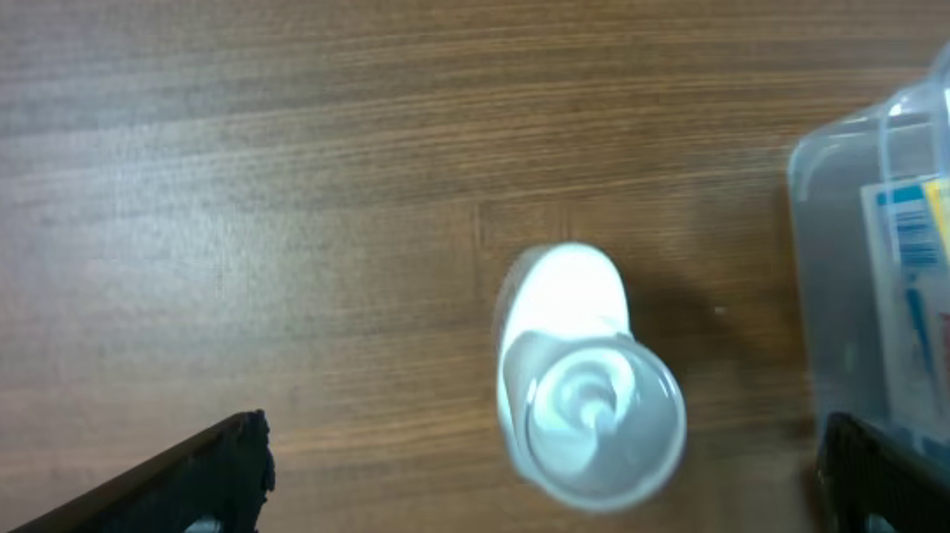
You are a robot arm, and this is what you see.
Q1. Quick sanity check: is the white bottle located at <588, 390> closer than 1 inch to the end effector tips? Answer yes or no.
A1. yes

